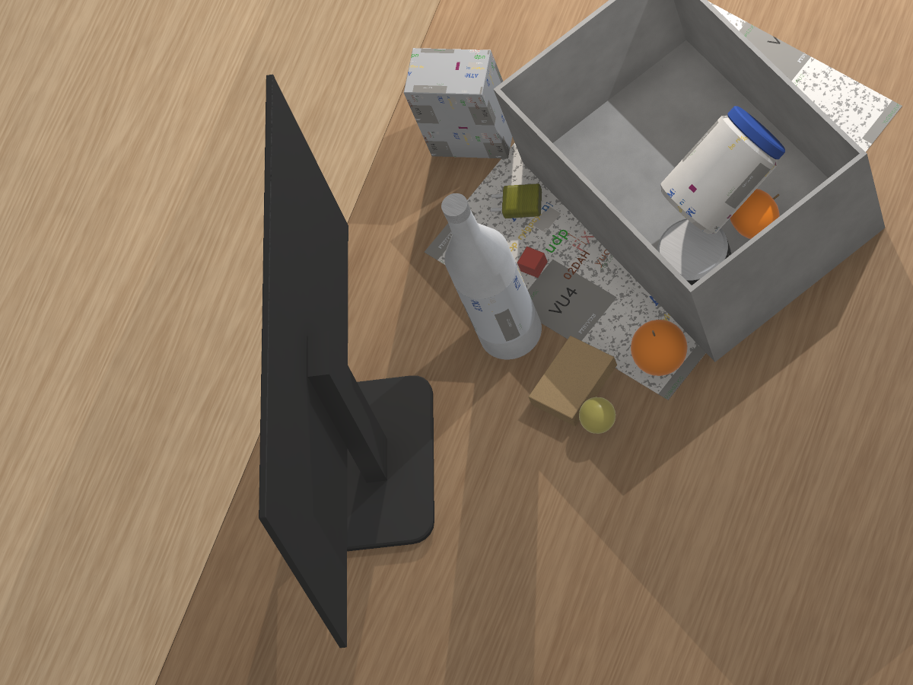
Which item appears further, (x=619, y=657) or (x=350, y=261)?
(x=350, y=261)

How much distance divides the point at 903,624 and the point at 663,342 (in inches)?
17.35

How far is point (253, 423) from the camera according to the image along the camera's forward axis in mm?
5303

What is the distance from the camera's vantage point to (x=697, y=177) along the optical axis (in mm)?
4242

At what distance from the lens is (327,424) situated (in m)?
4.135

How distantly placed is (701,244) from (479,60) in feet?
1.140

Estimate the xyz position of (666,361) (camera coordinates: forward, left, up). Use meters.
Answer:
(4.237, -0.244, -0.023)

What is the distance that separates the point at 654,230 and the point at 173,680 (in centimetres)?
78.5

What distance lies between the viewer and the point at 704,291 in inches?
163.22

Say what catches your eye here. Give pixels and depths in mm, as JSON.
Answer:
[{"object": "plug", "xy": [520, 201], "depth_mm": 4417}, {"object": "cube", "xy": [532, 262], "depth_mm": 4366}]

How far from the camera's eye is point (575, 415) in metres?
4.261

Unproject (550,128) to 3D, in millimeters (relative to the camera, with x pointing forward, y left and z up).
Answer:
(4440, -114, 260)

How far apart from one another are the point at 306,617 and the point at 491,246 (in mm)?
484

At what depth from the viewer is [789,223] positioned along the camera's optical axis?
416.1cm

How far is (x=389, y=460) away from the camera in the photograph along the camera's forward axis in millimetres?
4298

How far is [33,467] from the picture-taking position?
5.351 m
